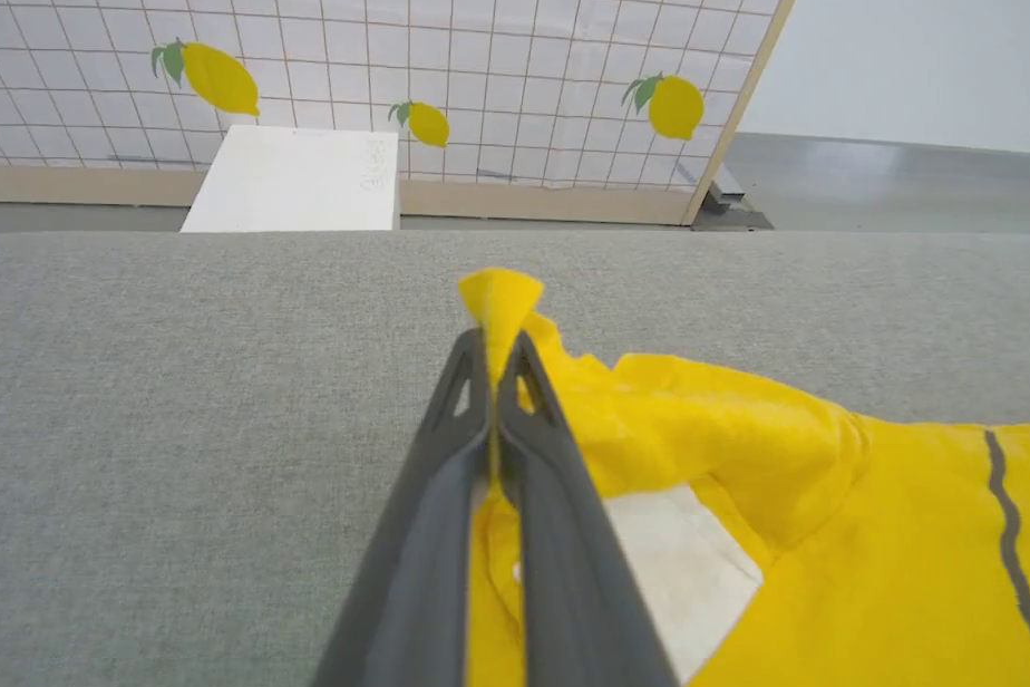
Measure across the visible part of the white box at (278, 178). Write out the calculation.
Actual size ≈ 22.3 cm
Opposite edges: (204, 178), (395, 178)
Size in pixels = 395 − 204 = 191 px
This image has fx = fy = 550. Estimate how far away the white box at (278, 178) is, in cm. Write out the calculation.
Depth = focal length × actual size / size in pixels = 550 × 22.3 / 191 = 64.2 cm
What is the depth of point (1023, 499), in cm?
18.1
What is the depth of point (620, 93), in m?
0.706
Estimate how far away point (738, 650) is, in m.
0.141
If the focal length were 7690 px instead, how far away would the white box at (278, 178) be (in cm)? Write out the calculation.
Depth = focal length × actual size / size in pixels = 7690 × 22.3 / 191 = 897.8 cm
